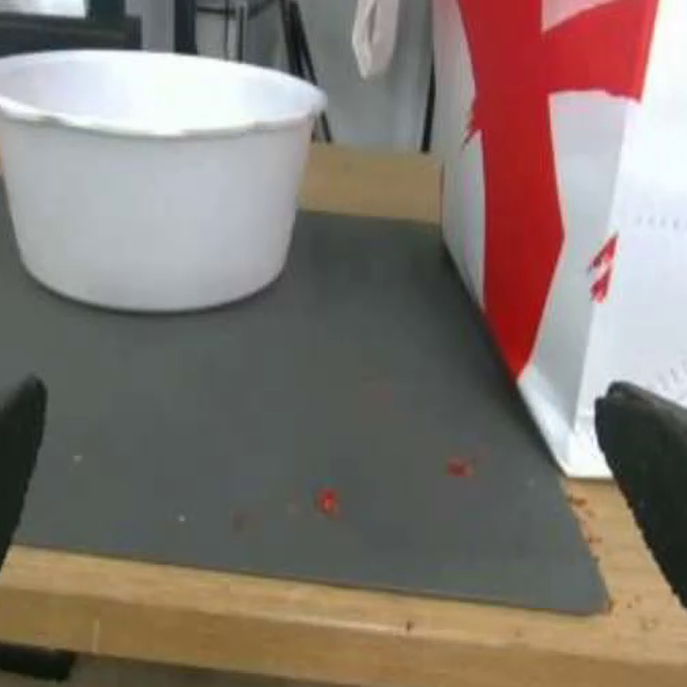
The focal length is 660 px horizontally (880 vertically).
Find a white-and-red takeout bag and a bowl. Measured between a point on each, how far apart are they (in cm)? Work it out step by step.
White-and-red takeout bag: pixel (678, 90), depth ≈ 25.0 cm
Bowl: pixel (151, 165), depth ≈ 35.8 cm
Difference in the image plane ≈ 21.9 cm
Depth difference = 35.8 − 25.0 = 10.8 cm
Distance = √(difference in the image plane² + depth difference²) = √(21.9² + 10.8²) = 24.4 cm
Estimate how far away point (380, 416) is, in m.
0.33
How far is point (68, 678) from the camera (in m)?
1.25
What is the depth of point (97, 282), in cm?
39.9
